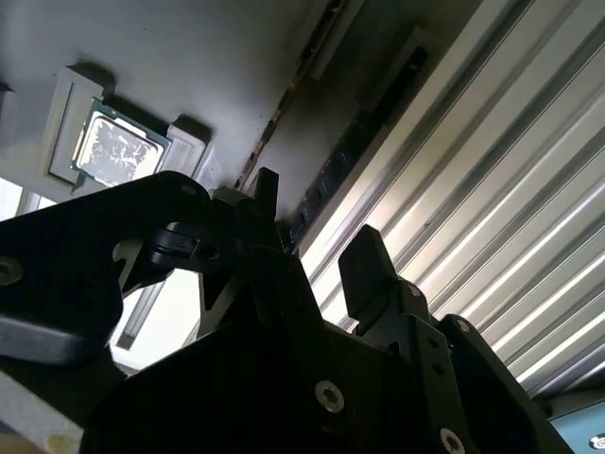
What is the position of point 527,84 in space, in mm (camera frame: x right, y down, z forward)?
(105, -66, 173)

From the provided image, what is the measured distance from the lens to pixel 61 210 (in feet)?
0.257

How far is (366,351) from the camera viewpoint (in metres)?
0.086

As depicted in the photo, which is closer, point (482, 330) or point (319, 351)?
point (319, 351)

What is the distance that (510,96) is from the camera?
17.6cm

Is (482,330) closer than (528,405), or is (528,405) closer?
(528,405)

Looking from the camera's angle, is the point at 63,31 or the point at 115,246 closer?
the point at 115,246

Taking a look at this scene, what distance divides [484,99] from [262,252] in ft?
0.469

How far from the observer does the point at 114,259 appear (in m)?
0.079

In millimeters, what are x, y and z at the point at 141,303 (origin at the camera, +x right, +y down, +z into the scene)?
(-102, 49, 236)

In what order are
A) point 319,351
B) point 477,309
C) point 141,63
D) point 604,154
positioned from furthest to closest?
point 477,309, point 604,154, point 141,63, point 319,351

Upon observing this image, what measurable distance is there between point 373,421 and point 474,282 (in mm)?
185

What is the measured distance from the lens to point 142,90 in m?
0.166

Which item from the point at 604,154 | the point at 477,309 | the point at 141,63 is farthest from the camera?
the point at 477,309

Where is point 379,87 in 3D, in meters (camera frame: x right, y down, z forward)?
(0.031, -0.055, 0.147)

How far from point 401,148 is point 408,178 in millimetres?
17

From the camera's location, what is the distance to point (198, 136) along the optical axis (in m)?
0.170

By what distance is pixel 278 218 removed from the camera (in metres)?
0.197

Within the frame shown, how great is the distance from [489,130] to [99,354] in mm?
188

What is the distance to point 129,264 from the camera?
0.084m

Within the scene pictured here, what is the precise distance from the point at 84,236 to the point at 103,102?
0.112m

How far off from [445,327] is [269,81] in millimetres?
122

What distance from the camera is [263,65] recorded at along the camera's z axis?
0.161 meters
